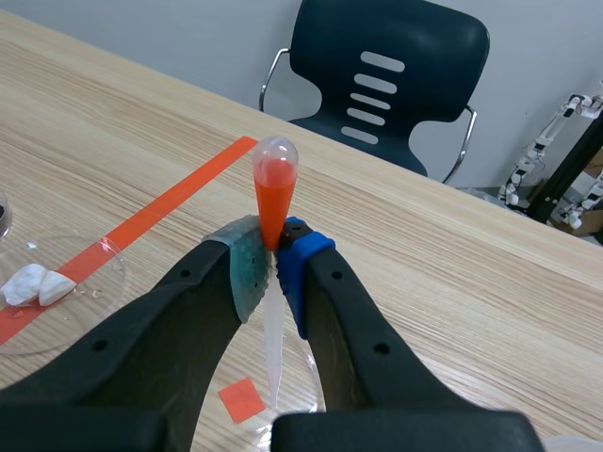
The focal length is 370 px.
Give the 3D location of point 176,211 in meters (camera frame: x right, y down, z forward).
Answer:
(-0.107, -0.010, 0.303)

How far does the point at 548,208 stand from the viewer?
1.51 metres

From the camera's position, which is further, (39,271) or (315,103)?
(315,103)

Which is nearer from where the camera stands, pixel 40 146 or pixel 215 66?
pixel 40 146

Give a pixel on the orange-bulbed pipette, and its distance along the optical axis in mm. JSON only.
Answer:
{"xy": [271, 184], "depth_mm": 84}

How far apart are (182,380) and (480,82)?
4.586 feet

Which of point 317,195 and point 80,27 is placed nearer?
point 317,195

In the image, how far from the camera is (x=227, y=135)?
40.0 cm

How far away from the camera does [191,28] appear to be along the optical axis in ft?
3.01

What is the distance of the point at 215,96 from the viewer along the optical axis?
0.46 meters

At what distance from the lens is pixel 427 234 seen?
0.34m

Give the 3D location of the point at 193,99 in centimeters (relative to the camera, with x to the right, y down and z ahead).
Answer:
(-13.7, -15.0, 44.2)

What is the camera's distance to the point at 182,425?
3.07 inches

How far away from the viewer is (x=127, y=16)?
87.3cm

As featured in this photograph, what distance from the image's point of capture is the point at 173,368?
71 mm

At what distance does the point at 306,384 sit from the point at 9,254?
0.708ft

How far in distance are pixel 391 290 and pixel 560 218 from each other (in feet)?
5.27

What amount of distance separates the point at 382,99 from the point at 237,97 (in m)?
0.42
